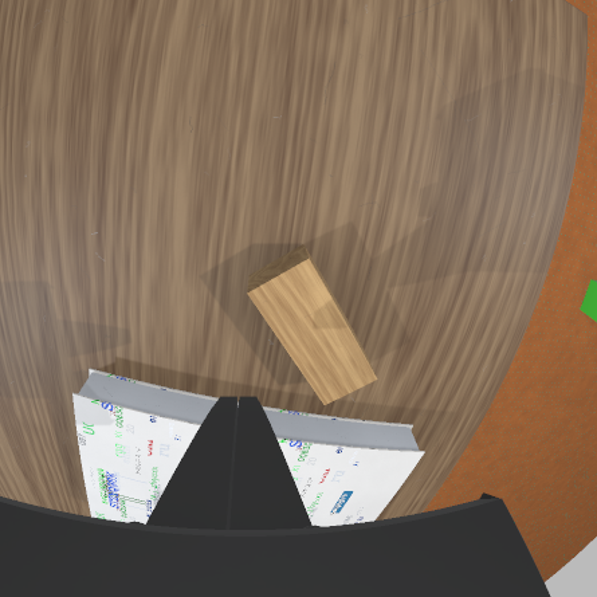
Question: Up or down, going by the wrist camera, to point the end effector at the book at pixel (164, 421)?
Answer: down

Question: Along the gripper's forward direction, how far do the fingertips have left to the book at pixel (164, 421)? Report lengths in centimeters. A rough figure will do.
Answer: 3 centimeters

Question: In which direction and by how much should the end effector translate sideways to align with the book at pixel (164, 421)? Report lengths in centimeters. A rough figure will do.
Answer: left: 4 centimeters

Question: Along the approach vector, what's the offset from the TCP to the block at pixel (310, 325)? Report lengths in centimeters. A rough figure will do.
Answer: 3 centimeters

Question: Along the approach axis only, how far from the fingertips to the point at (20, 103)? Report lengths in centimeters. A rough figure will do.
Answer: 6 centimeters

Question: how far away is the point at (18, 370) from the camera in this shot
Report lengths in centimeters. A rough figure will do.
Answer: 20 centimeters

